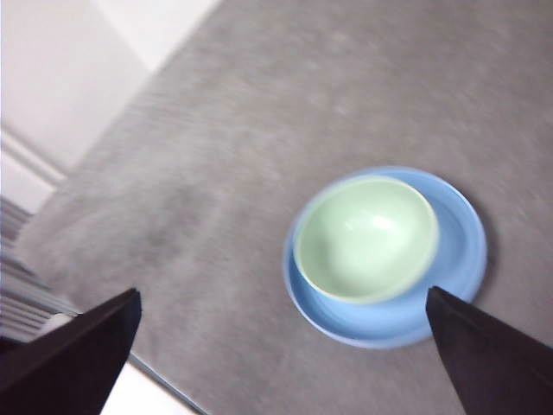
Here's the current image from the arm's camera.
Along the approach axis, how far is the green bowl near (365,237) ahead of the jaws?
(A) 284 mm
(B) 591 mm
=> A
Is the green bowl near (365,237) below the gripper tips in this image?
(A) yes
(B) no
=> B
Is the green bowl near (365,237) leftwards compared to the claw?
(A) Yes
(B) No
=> B
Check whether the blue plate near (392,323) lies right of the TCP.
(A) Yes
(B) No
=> A
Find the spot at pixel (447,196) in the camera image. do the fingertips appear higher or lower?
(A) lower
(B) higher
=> A
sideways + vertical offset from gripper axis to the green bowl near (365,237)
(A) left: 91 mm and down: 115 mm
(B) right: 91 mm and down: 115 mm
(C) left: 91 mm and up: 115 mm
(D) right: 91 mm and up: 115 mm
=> B
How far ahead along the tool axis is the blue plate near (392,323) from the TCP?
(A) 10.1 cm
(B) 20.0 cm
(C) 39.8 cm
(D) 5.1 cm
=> B
